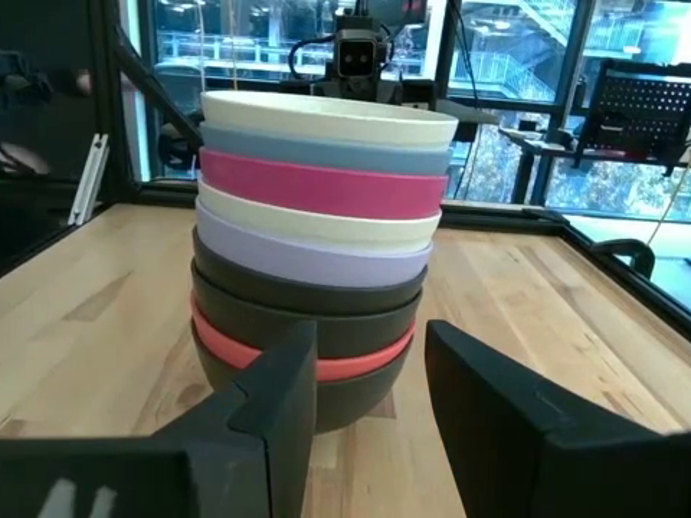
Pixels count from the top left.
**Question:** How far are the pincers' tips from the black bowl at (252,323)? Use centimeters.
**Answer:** The gap is 14.2 centimeters.

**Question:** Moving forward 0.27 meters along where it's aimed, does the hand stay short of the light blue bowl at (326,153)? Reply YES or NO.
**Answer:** NO

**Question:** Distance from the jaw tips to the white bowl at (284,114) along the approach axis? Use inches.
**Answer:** 4.7 inches from the fingertips.

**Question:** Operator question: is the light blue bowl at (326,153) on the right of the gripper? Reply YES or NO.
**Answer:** NO

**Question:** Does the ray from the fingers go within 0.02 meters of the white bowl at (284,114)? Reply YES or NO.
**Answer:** NO

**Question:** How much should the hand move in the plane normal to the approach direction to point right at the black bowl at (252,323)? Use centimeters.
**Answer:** To line the gripper up with the black bowl at (252,323) in its own frame, it should move 5.1 centimeters left and 6.0 centimeters down.

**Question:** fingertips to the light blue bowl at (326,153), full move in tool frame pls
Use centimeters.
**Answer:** It's 1.3 centimeters left, 2.7 centimeters up and 11.5 centimeters forward in the gripper's frame.

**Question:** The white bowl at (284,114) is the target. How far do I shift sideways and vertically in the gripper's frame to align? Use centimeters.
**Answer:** Aligning the claw with the white bowl at (284,114) in gripper coordinates takes 3.2 centimeters left and 4.3 centimeters up.

